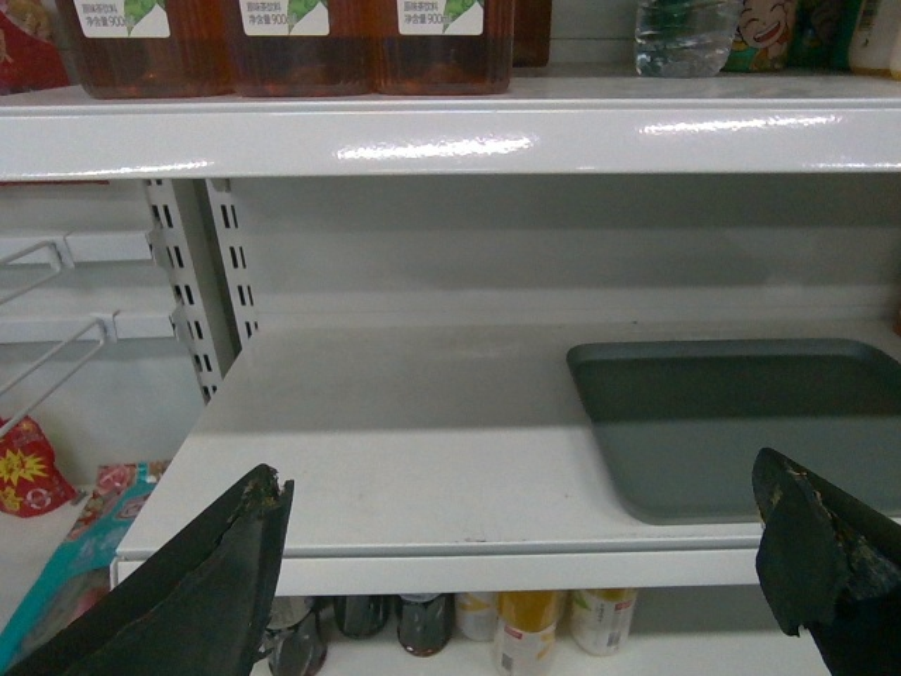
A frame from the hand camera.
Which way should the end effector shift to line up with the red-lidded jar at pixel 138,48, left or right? Left
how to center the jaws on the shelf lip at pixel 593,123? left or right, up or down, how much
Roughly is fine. Right by 48 millimeters; up by 29 millimeters
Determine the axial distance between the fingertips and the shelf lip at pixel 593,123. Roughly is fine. 185 millimeters
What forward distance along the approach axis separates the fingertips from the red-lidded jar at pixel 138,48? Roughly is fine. 231 millimeters
